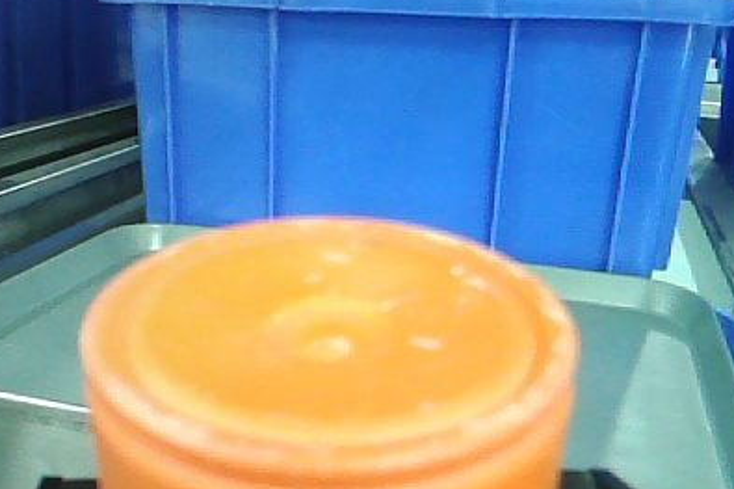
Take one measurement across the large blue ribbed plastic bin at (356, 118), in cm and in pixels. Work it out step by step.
Actual size ≈ 32.7 cm
Edges: (140, 109), (693, 132)
Size in pixels = √((693 − 140)² + (132 − 109)²) = 553 px
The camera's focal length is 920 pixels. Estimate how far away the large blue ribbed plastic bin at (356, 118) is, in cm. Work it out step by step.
Depth = focal length × actual size / size in pixels = 920 × 32.7 / 553 = 54.4 cm
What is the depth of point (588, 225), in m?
0.537
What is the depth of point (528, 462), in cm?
7.7
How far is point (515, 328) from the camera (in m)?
0.086
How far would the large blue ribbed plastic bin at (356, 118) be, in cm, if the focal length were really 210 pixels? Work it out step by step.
Depth = focal length × actual size / size in pixels = 210 × 32.7 / 553 = 12.4 cm
